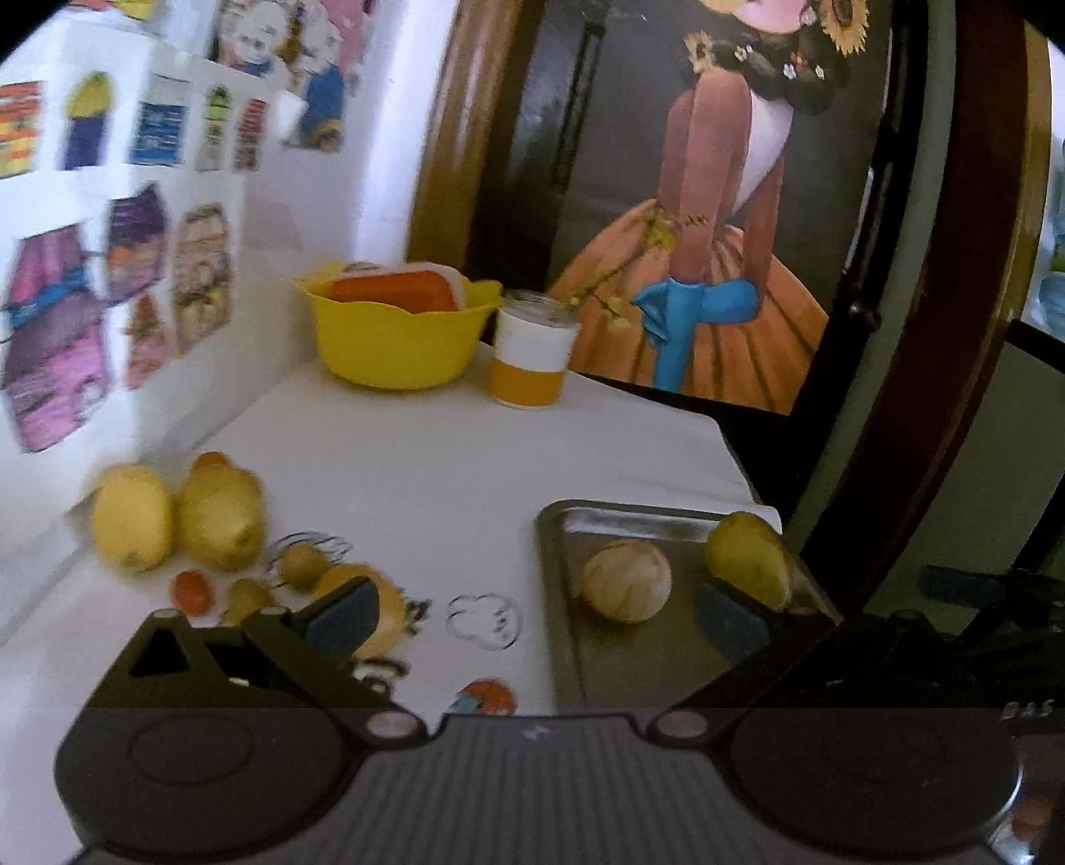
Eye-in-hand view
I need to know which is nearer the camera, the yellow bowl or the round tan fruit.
round tan fruit
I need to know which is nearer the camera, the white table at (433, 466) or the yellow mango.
yellow mango
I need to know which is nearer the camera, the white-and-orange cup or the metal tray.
metal tray
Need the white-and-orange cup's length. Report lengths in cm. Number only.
11.6
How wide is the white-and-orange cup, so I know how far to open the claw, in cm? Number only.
7.7
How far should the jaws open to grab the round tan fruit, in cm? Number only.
5.1
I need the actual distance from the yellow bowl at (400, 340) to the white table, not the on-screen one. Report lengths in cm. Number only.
12.2
